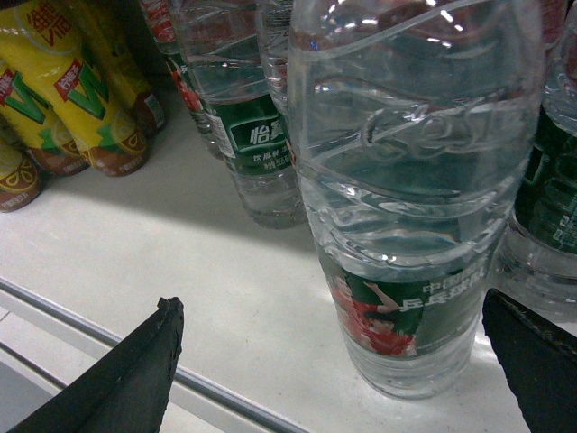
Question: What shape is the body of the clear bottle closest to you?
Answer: Roughly cylindrical

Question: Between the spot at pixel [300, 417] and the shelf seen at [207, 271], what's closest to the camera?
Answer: The spot at pixel [300, 417]

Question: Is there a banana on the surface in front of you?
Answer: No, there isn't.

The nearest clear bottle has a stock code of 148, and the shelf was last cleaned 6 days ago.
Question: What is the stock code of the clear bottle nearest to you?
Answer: 148

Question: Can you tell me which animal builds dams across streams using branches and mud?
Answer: Beavers build dams across streams using branches and mud.

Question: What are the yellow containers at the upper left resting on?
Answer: They are resting on the white shelf.

